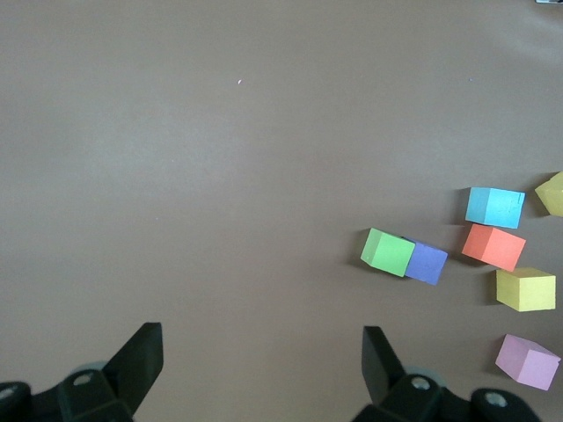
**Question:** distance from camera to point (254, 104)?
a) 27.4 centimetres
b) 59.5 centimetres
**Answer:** b)

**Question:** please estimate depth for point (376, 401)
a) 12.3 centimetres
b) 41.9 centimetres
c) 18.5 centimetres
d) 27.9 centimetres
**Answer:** a)

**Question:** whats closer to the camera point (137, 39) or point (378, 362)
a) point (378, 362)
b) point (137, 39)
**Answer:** a)

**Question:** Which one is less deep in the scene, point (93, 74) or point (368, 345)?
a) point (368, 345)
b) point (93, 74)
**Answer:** a)

